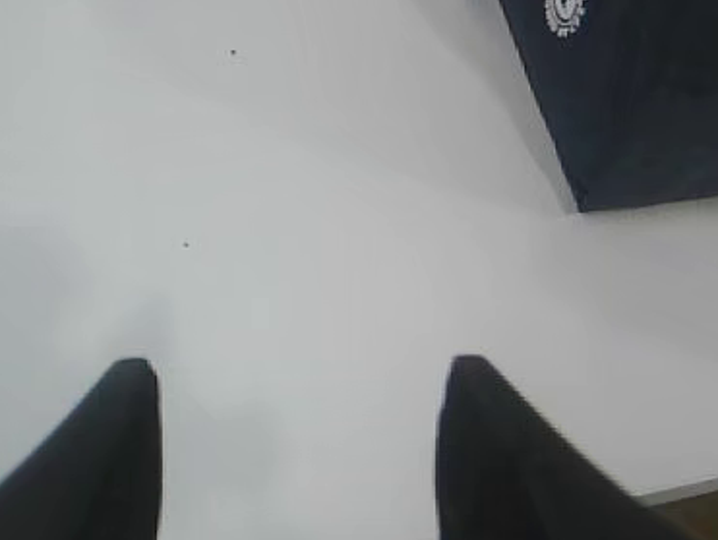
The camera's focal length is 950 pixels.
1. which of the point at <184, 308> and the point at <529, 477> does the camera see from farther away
The point at <184, 308>.
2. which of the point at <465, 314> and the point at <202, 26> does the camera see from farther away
The point at <202, 26>.
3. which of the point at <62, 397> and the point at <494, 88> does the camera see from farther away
The point at <494, 88>.
